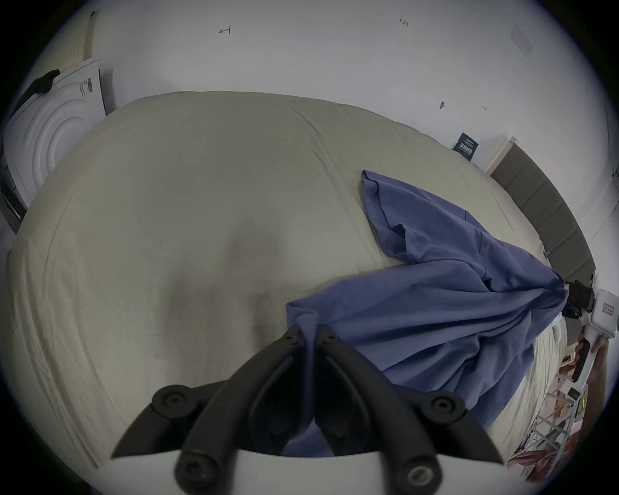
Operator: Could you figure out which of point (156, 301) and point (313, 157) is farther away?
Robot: Point (313, 157).
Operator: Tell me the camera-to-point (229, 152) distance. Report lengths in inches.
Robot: 9.3 inches.
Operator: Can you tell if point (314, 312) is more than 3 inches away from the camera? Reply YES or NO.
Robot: YES.
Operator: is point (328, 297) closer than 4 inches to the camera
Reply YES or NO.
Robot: NO.
